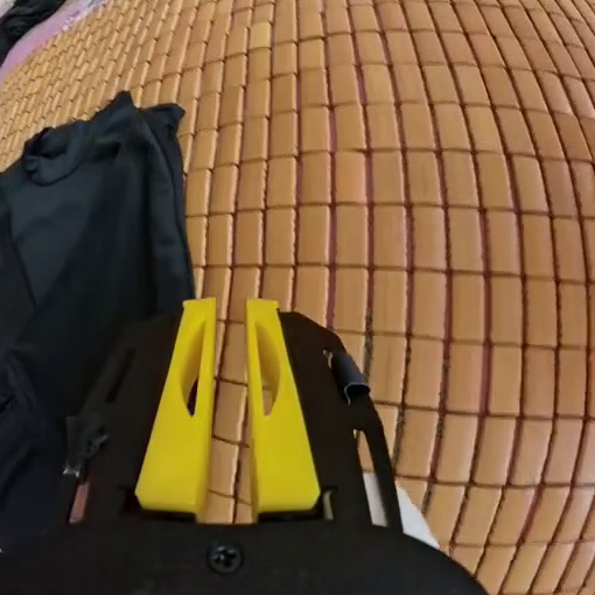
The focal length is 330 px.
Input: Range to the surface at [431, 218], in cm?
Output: 19.3 cm
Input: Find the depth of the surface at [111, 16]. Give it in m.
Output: 0.334 m
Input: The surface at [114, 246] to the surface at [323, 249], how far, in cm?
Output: 17.6 cm
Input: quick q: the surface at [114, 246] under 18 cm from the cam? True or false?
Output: false
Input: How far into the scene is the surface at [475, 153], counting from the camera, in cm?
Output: 19.2 cm
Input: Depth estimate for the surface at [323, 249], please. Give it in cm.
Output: 20.7 cm
